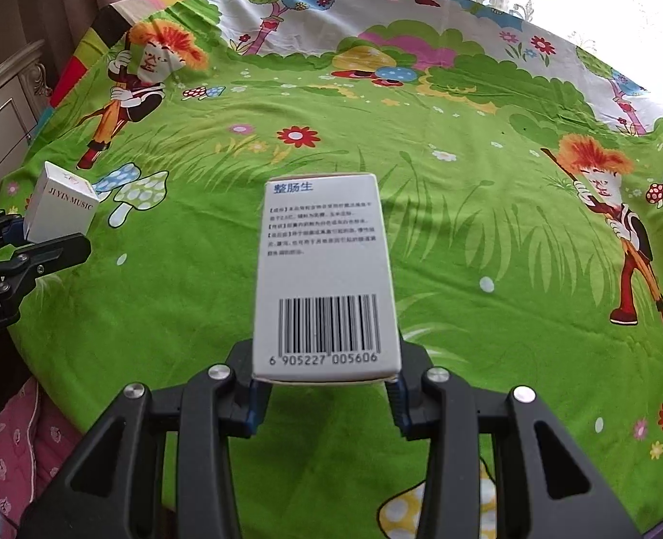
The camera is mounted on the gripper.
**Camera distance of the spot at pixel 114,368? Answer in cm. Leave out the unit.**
12.6

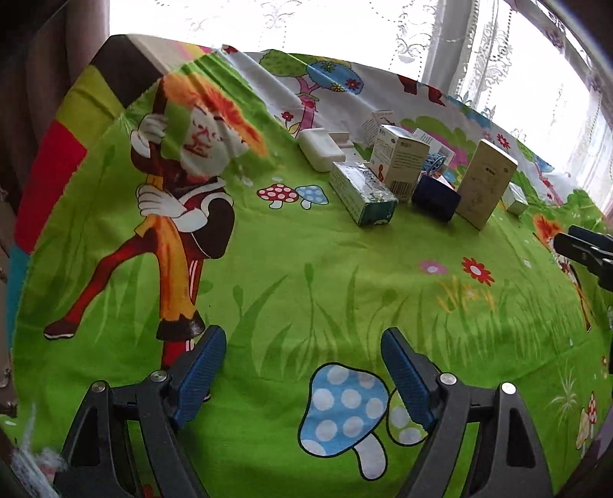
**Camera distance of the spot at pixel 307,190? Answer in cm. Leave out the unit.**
21.8

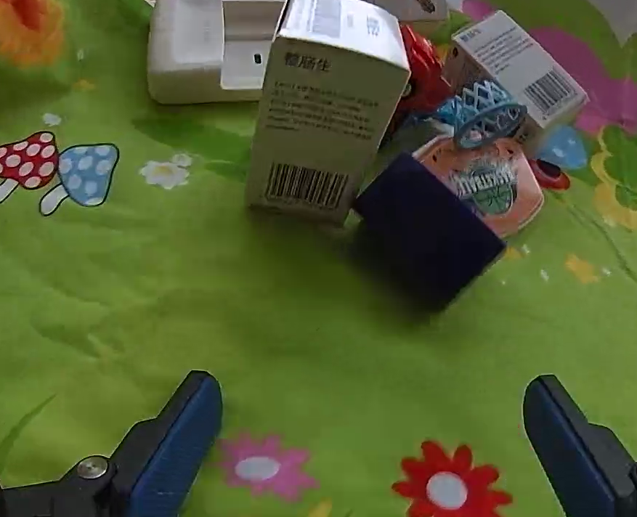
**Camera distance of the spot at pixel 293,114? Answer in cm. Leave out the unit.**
13.0

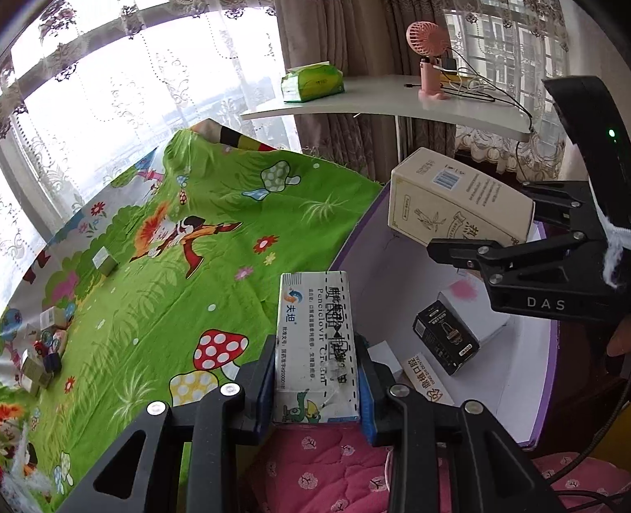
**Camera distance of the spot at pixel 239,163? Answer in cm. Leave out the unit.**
40.5

